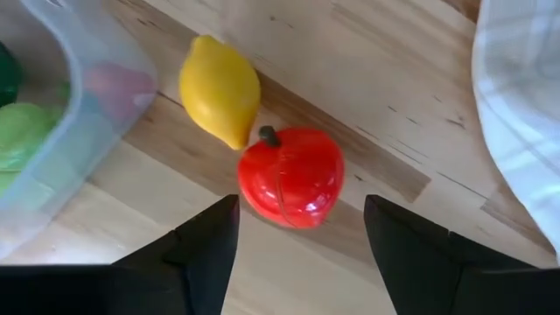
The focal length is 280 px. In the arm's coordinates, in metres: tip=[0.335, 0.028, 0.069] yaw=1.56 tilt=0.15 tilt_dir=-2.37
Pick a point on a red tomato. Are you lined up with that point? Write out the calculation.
Red tomato: at (290, 171)
Spot straight below the gripper: (309, 179)
Offset right in the picture ≈ -0.010 m
Offset up in the picture ≈ 0.004 m
Picture right, in the arm's axes = (cos(yaw), sin(yaw)) = (cos(1.56), sin(1.56)) = (0.011, 1.000)
Picture up, in the arm's axes = (-sin(yaw), cos(yaw)) = (-1.000, 0.011)
Move = offset right * picture right + offset up * picture up = -0.010 * (0.011, 1.000) + 0.004 * (-1.000, 0.011) = (-0.004, -0.010) m
Target = tip + move = (0.335, 0.028) + (-0.004, -0.010) = (0.331, 0.018) m
Distance to move = sqrt((-0.004)^2 + (-0.010)^2) = 0.011 m
Lined up (within 0.02 m)? 0.011 < 0.02, so yes
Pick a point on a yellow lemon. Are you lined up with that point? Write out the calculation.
Yellow lemon: at (219, 79)
Spot straight below the gripper: (309, 179)
Offset right in the picture ≈ -0.047 m
Offset up in the picture ≈ 0.050 m
Picture right, in the arm's axes = (cos(yaw), sin(yaw)) = (cos(1.56), sin(1.56)) = (0.011, 1.000)
Picture up, in the arm's axes = (-sin(yaw), cos(yaw)) = (-1.000, 0.011)
Move = offset right * picture right + offset up * picture up = -0.047 * (0.011, 1.000) + 0.050 * (-1.000, 0.011) = (-0.051, -0.046) m
Target = tip + move = (0.335, 0.028) + (-0.051, -0.046) = (0.284, -0.018) m
Distance to move = sqrt((-0.051)^2 + (-0.046)^2) = 0.069 m
Lined up (within 0.02 m)? 0.069 >= 0.02, so no
